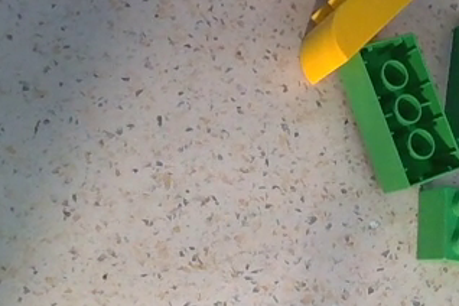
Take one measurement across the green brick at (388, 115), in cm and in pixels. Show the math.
Actual size ~ 3.8 cm
Edge pixels: (358, 127), (437, 97)
Size in pixels = sqrt((437 - 358)**2 + (127 - 97)**2) = 85 px
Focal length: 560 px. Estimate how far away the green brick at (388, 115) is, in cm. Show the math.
Distance = focal length * actual size / size in pixels = 560 * 3.8 / 85 = 25.0 cm
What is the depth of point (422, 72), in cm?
24.8
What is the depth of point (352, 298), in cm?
23.8
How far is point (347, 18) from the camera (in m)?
0.23
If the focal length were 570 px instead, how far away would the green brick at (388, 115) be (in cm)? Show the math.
Distance = focal length * actual size / size in pixels = 570 * 3.8 / 85 = 25.5 cm
